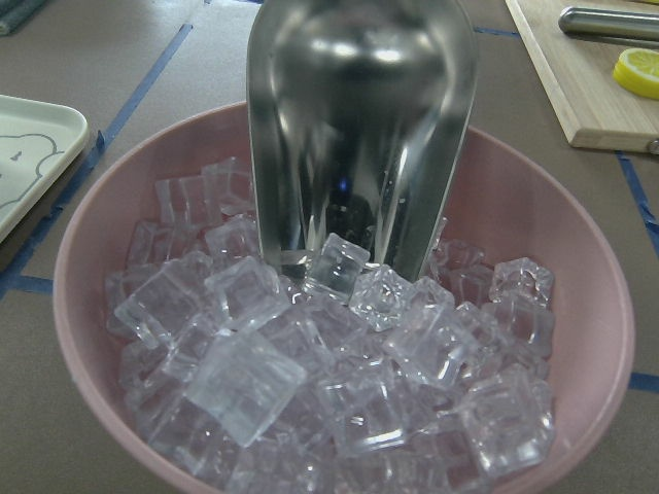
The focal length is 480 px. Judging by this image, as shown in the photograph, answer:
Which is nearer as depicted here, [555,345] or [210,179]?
[555,345]

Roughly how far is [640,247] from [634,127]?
122 millimetres

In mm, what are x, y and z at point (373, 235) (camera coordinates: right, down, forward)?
(20, -7, 218)

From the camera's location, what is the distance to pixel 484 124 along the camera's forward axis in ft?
1.31

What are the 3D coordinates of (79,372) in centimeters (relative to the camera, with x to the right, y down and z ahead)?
(-7.4, 3.6, 14.1)

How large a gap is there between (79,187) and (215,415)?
230mm

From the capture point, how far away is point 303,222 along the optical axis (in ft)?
0.70

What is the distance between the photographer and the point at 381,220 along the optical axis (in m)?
0.22

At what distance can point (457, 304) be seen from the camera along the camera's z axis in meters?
0.22

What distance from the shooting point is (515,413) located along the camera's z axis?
6.77 inches

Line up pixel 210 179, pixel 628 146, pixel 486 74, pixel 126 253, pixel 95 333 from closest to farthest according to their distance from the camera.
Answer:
pixel 95 333 < pixel 126 253 < pixel 210 179 < pixel 628 146 < pixel 486 74

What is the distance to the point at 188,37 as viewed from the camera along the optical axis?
460 mm

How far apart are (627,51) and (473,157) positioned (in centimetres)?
31.1

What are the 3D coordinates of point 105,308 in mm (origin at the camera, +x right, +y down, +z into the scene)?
(-83, 22, 178)

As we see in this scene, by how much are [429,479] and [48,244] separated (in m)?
0.25

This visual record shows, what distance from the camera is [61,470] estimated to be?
209mm

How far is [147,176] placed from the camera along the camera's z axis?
0.670ft

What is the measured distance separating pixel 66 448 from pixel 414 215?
0.621 ft

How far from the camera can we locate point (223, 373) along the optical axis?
0.17 meters

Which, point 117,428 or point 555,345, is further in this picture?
point 555,345

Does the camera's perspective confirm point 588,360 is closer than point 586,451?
No

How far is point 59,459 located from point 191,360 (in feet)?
0.32

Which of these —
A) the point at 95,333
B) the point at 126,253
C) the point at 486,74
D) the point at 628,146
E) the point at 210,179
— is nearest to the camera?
the point at 95,333
